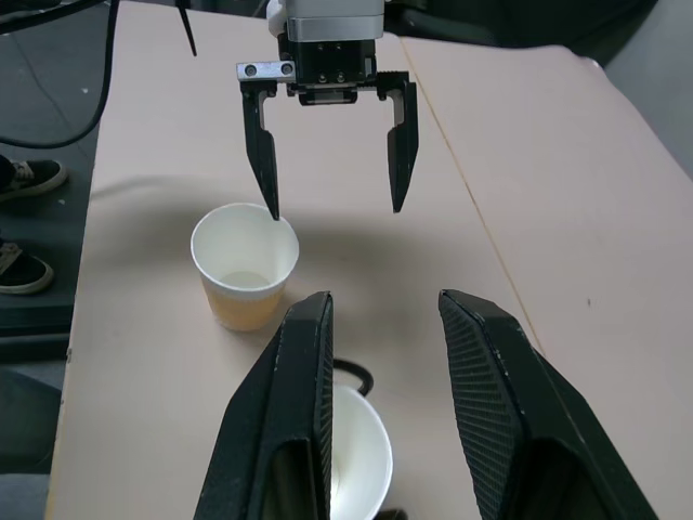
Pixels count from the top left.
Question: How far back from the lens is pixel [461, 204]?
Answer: about 0.491 m

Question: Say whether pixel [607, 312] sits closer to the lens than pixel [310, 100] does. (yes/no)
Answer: no

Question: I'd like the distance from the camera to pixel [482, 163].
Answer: about 0.540 m

